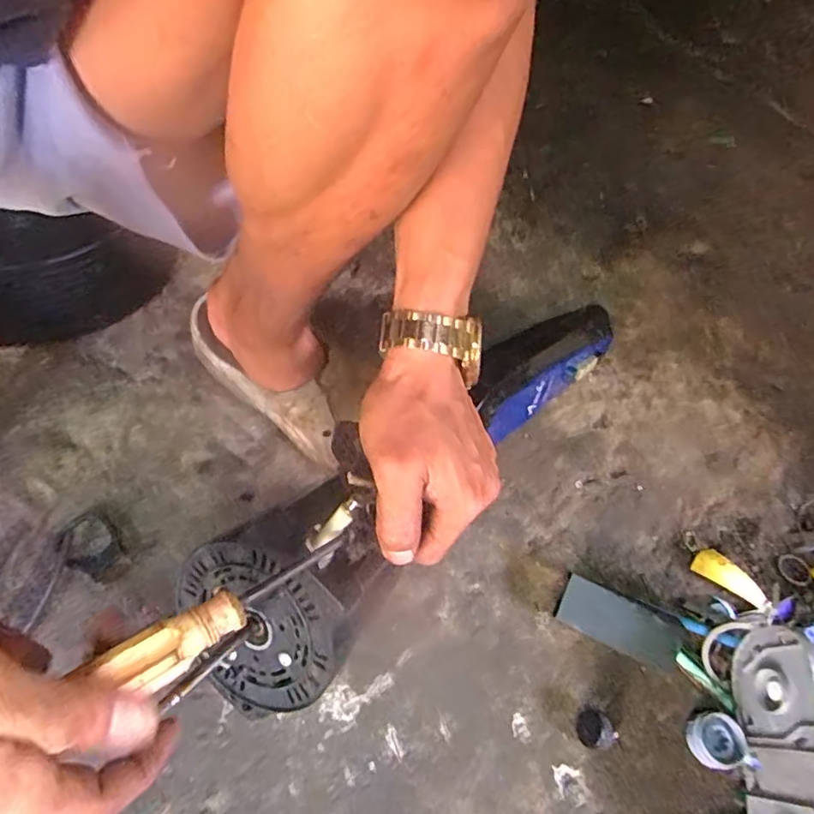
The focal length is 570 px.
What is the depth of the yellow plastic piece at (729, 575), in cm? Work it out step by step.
Edges: (693, 558), (770, 602)
Actual size ≈ 7.7 cm
Apparent size = sqrt((770 - 693)^2 + (602 - 558)^2) = 89 px
Distance from the camera = focal length * actual size / apparent size = 570 * 7.7 / 89 = 49.3 cm
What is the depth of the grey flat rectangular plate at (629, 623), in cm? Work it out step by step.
Edges: (561, 597), (681, 650)
Actual size ≈ 10.6 cm
Apparent size = sqrt((681 - 561)^2 + (650 - 597)^2) = 131 px
Distance from the camera = focal length * actual size / apparent size = 570 * 10.6 / 131 = 46.1 cm
